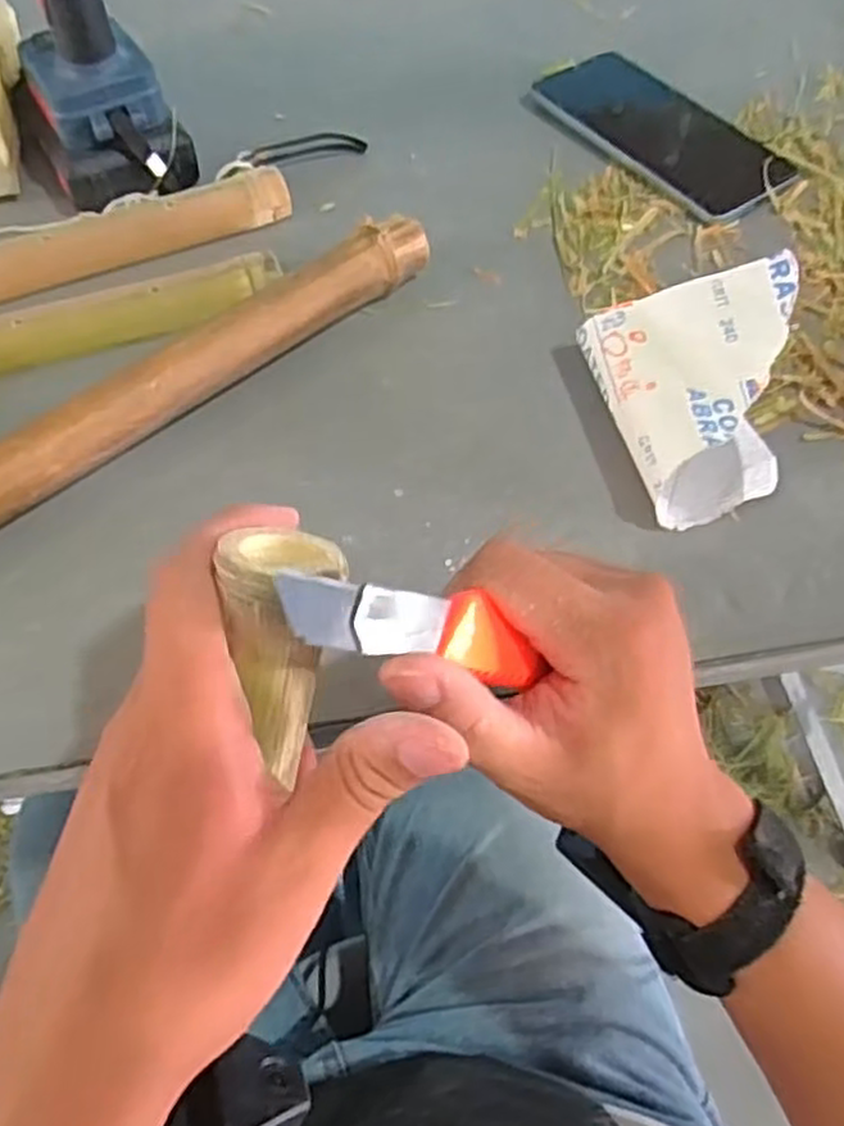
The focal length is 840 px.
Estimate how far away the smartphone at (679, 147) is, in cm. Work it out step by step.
Edge pixels: (559, 70), (763, 202)
Actual size across the view ≈ 14.6 cm
Size in the image = √((763 − 559)² + (202 − 70)²) = 243 px
Depth = focal length × actual size / size in the image = 840 × 14.6 / 243 = 50.5 cm
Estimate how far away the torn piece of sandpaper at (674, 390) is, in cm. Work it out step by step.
Edge pixels: (681, 284), (757, 500)
Actual size across the view ≈ 10.1 cm
Size in the image = √((757 − 681)² + (500 − 284)²) = 229 px
Depth = focal length × actual size / size in the image = 840 × 10.1 / 229 = 37.0 cm
